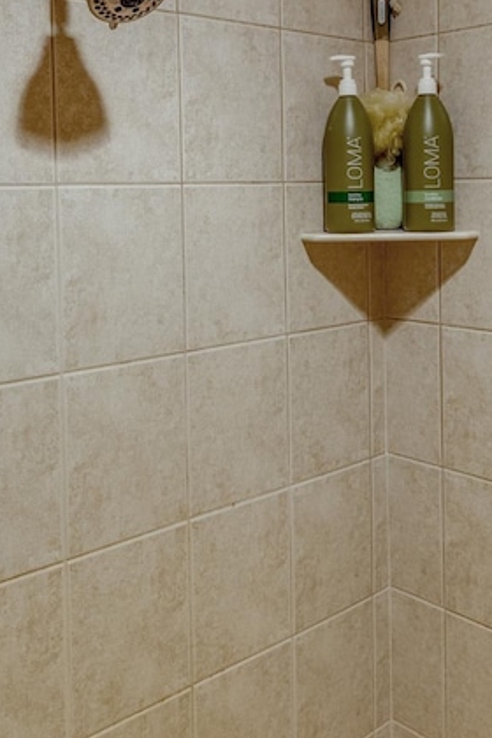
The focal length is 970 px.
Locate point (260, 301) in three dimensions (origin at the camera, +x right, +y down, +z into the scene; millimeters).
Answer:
(23, -103, 1481)

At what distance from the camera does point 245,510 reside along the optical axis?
1483 mm

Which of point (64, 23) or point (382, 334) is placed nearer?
point (64, 23)

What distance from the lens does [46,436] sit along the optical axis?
124cm

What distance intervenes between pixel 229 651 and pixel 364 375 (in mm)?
513

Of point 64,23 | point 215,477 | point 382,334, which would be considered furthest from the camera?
point 382,334

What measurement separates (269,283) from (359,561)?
0.52 m

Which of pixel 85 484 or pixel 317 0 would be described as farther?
pixel 317 0

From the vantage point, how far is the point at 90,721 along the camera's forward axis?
130 cm

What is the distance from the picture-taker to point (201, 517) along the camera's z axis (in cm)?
142

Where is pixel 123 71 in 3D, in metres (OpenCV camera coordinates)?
(-0.16, -0.39, 1.29)

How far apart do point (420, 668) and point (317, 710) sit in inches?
8.3

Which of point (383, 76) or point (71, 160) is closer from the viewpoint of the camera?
point (71, 160)

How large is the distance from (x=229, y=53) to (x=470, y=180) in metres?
0.43

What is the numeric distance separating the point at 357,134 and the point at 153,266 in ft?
1.28

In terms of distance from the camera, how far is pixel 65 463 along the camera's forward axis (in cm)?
126

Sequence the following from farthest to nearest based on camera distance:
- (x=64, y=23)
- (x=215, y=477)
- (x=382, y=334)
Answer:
1. (x=382, y=334)
2. (x=215, y=477)
3. (x=64, y=23)

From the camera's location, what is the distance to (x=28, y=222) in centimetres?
121

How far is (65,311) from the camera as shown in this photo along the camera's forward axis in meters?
1.25

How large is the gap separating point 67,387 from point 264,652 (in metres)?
0.56

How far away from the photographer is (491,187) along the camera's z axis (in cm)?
150

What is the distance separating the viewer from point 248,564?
4.90ft

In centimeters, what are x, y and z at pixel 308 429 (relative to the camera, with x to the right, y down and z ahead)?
(10, 10, 157)
